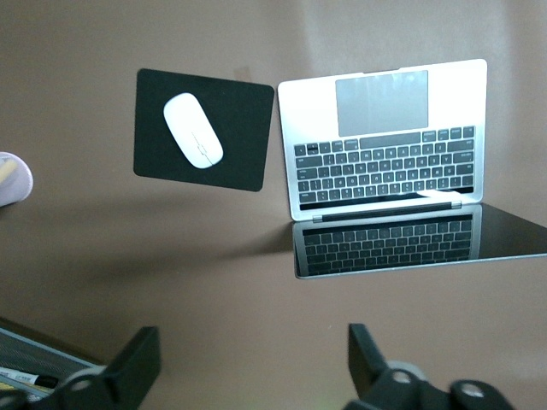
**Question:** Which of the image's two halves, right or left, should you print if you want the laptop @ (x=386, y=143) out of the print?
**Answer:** Left.

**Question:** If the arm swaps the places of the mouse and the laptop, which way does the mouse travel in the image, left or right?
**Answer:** Right.

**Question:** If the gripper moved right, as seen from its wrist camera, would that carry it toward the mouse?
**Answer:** No.

